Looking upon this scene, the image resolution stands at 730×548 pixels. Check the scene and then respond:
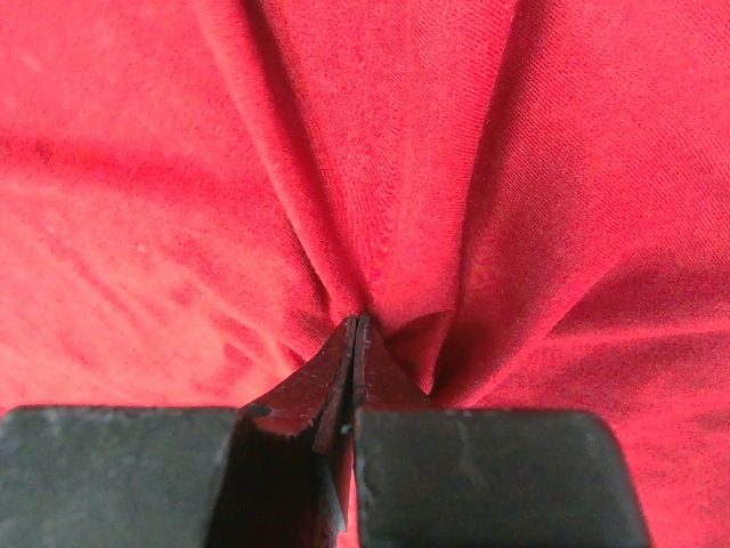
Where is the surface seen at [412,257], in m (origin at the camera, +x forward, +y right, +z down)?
(0.122, 0.010, -0.004)

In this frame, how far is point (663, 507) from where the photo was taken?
0.531 feet

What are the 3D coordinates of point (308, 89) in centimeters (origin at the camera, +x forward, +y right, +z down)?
(10.9, -1.6, -4.4)

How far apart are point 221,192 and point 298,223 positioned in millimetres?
25

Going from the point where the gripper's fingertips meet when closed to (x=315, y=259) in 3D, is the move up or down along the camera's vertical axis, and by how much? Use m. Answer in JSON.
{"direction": "up", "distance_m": 0.022}

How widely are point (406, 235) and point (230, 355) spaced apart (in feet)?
0.298

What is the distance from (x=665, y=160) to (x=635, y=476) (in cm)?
11.7

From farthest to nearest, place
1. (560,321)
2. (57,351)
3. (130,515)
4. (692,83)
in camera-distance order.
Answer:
(57,351) > (560,321) > (692,83) > (130,515)

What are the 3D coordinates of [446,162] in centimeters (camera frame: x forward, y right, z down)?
(10.7, 1.7, -2.6)

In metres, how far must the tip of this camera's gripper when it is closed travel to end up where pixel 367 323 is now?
0.015

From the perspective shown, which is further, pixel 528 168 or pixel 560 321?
pixel 560 321

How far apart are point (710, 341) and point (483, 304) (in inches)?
2.45

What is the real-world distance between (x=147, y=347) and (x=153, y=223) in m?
0.064

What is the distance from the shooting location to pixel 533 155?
0.101m

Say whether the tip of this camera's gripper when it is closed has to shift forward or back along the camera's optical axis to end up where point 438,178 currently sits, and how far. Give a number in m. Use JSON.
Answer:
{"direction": "back", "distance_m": 0.040}

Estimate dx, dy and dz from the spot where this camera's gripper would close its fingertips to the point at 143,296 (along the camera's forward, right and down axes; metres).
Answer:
(0.014, -0.079, -0.009)

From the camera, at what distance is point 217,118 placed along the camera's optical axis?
0.118 meters

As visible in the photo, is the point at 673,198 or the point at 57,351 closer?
the point at 673,198

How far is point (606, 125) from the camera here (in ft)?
0.313

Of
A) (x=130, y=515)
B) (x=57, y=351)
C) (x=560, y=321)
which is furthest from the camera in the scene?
(x=57, y=351)

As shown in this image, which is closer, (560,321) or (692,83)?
(692,83)

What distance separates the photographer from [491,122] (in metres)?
0.103

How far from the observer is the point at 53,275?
16.9cm

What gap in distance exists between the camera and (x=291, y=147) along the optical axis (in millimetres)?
115

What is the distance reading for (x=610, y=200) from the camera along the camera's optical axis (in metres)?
0.103

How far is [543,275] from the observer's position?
115mm

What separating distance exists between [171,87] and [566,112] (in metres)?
0.097
